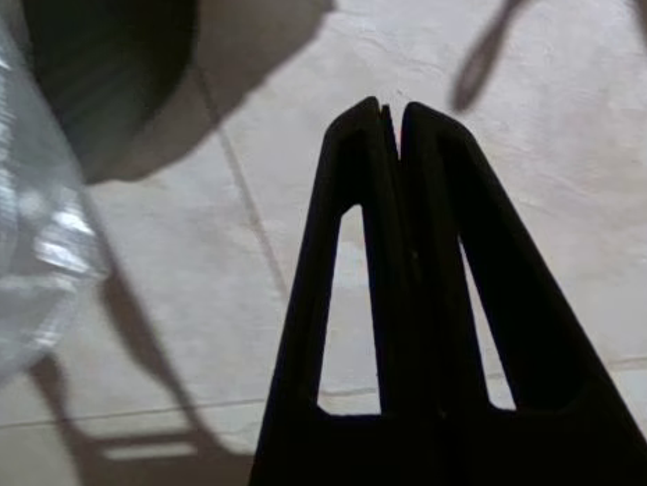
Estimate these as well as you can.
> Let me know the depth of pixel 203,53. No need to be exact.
49 cm
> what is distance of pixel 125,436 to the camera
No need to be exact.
66 cm
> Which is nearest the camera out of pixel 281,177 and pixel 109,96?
pixel 109,96
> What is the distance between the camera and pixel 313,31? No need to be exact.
47 cm
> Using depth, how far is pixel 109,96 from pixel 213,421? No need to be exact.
28 cm
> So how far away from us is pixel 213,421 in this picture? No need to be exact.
62 cm
